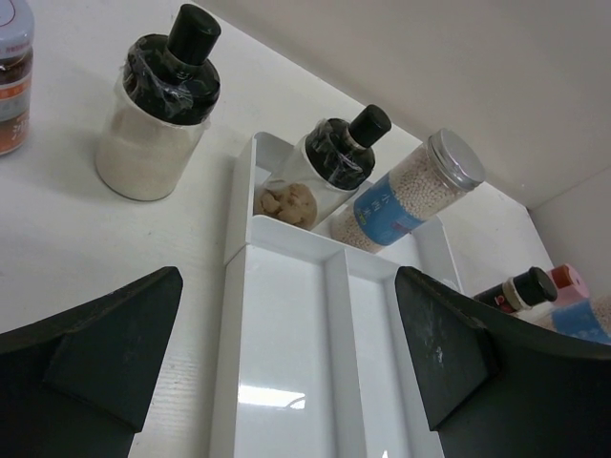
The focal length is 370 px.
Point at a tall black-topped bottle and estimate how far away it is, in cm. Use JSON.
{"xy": [168, 85], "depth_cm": 21.6}
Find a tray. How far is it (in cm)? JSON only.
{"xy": [317, 379], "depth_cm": 29.8}
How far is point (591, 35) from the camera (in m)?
0.55
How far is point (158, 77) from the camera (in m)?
0.21
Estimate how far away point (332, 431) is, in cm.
28.3
